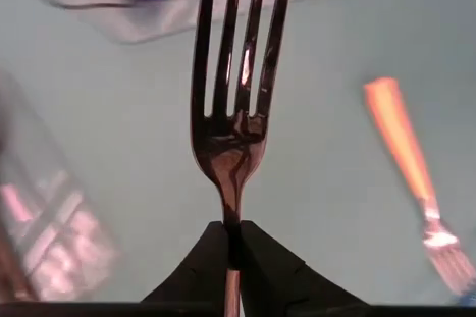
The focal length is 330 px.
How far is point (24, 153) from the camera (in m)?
0.301
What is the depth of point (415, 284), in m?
0.298
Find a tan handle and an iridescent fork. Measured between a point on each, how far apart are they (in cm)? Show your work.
Tan handle: at (382, 91), depth ≈ 27.2 cm
Iridescent fork: at (447, 257), depth ≈ 29.5 cm
Gap in the image plane ≈ 16.1 cm
Depth gap = 29.5 - 27.2 = 2.3 cm
Distance = sqrt(gap in the image plane^2 + depth gap^2) = sqrt(16.1^2 + 2.3^2) = 16.3 cm
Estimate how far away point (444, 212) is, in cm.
29.2
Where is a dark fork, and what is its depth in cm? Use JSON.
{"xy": [228, 138], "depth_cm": 10.4}
